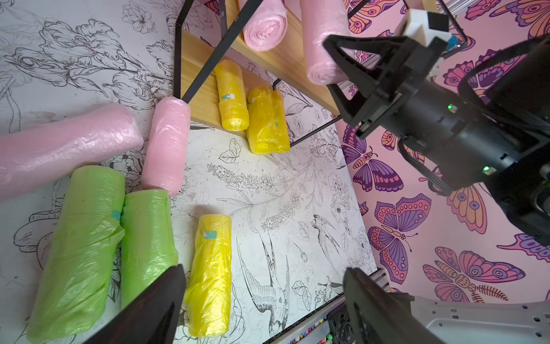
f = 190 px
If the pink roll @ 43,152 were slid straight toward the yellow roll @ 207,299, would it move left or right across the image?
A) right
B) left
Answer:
A
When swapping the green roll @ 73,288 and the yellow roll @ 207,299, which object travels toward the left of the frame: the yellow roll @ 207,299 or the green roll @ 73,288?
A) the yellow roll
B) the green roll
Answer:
A
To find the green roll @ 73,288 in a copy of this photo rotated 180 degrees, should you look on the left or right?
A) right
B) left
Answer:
A
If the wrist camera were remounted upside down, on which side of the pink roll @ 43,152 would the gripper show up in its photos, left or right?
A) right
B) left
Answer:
B
